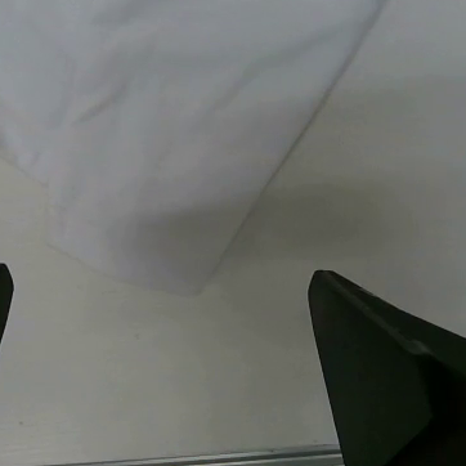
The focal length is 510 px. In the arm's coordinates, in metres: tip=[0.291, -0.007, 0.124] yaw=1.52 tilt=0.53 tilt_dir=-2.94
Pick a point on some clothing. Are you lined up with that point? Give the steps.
Clothing: at (142, 77)
Where the gripper would land: (199, 175)
Offset right in the image ≈ -0.027 m
Offset up in the image ≈ 0.047 m
Image right, in the arm's axes = (cos(yaw), sin(yaw)) = (cos(1.52), sin(1.52)) = (0.051, 0.999)
Image up, in the arm's axes = (-sin(yaw), cos(yaw)) = (-0.999, 0.051)
Move = offset right · image right + offset up · image up = -0.027 · (0.051, 0.999) + 0.047 · (-0.999, 0.051) = (-0.048, -0.025) m
New position = tip + move = (0.291, -0.007) + (-0.048, -0.025) = (0.243, -0.032) m
Distance to move = √((-0.048)² + (-0.025)²) = 0.054 m
Lined up (within 0.02 m)? 0.054 ≥ 0.02, so no
